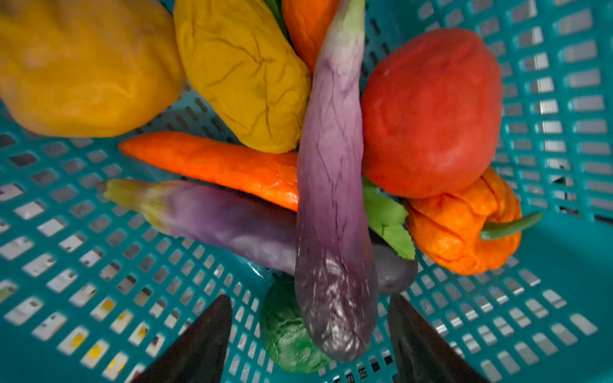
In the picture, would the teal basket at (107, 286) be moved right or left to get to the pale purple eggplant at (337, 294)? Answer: right
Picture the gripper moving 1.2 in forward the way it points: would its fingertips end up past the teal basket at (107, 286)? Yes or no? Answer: yes
